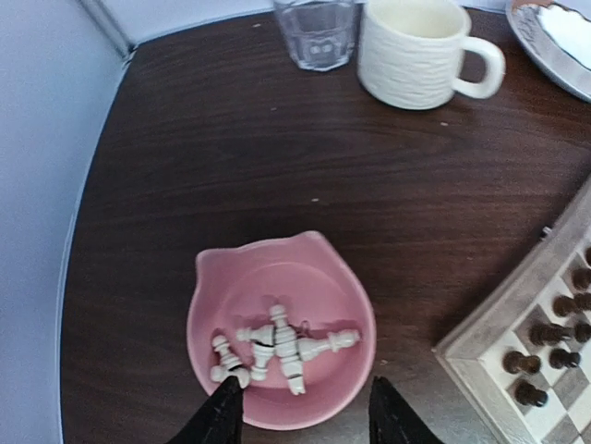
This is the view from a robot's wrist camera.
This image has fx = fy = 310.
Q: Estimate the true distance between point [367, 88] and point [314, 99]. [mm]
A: ~55 millimeters
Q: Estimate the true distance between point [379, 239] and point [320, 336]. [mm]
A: ~88 millimeters
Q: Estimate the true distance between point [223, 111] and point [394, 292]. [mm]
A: ~244 millimeters
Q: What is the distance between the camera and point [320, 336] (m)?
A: It's about 0.215 meters away.
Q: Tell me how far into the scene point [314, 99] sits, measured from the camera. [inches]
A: 11.5 inches or so.
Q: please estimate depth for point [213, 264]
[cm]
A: It's about 19.9 centimeters away.
